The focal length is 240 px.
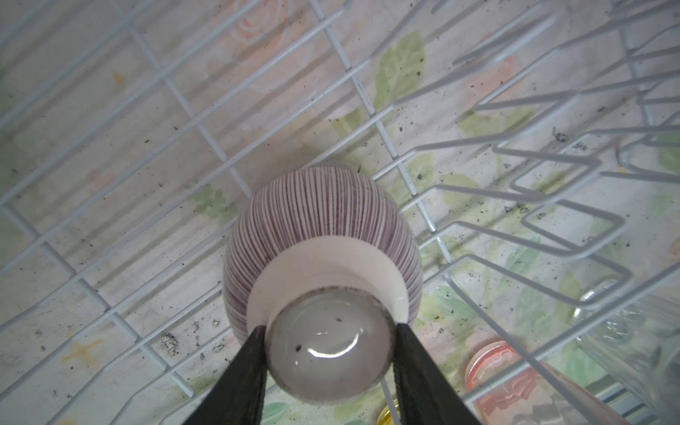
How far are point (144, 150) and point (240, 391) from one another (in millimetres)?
145

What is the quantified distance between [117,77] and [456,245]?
0.795ft

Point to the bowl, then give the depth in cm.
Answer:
[319, 217], 10.6 cm

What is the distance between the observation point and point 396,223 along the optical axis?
11.9cm

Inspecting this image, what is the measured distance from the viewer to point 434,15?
14.6cm

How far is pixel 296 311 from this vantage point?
86mm

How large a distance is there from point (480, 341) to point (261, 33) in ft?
0.878

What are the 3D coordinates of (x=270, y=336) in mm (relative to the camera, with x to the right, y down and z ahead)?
(-22, 45, 87)

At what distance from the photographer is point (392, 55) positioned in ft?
0.488

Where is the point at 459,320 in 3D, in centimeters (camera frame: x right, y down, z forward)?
(10.3, 8.7, 19.3)

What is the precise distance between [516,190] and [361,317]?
0.515 feet

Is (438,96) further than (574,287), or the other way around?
(574,287)

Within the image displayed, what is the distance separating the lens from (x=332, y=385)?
0.310 feet

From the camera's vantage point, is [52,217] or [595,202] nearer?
[52,217]

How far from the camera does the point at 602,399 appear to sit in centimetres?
22.8

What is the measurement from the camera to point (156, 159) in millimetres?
149

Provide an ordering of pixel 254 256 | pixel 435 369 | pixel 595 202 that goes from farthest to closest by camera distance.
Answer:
1. pixel 595 202
2. pixel 254 256
3. pixel 435 369

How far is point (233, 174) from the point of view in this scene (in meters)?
0.155
